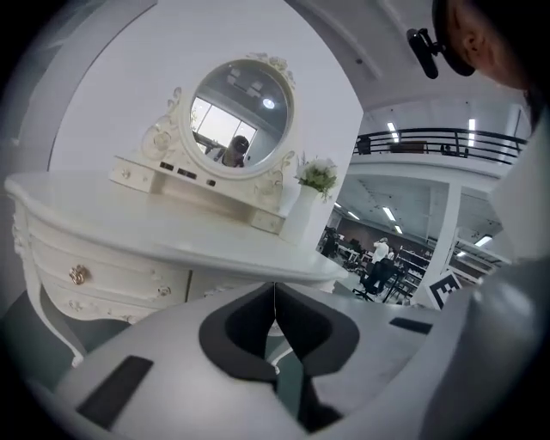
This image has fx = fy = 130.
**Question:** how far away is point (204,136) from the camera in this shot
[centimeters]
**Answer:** Maybe 45.4 centimeters.

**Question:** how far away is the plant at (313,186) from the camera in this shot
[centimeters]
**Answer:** Somewhere near 49.3 centimeters.

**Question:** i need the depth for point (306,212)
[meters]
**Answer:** Around 0.515 meters.

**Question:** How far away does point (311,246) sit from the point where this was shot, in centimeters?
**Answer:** Its depth is about 96.0 centimeters.

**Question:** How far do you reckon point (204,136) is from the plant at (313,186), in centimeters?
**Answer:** It's about 49.8 centimeters.

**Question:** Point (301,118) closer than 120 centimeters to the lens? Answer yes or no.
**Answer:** Yes

